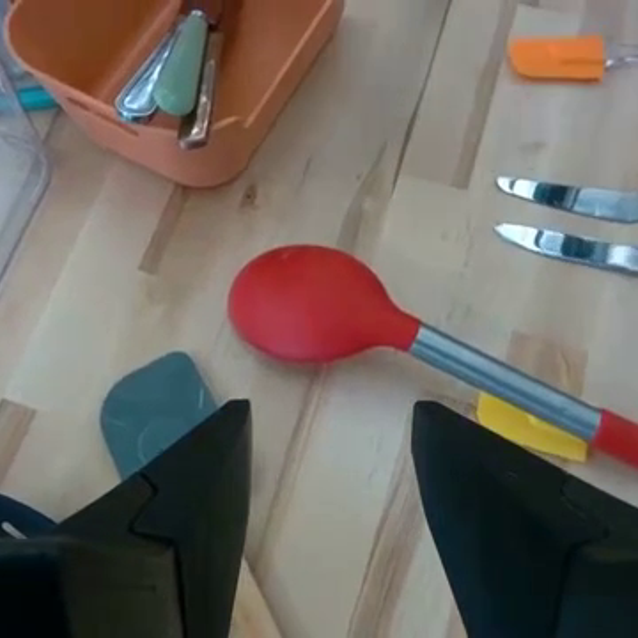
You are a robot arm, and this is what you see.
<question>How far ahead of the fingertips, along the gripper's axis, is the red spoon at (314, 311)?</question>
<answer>Approx. 0.184 m.</answer>
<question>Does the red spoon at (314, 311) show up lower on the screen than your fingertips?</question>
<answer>No.</answer>
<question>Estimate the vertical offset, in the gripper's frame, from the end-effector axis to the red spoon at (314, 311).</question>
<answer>Down by 0.039 m.</answer>
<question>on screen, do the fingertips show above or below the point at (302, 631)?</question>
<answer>Above.</answer>
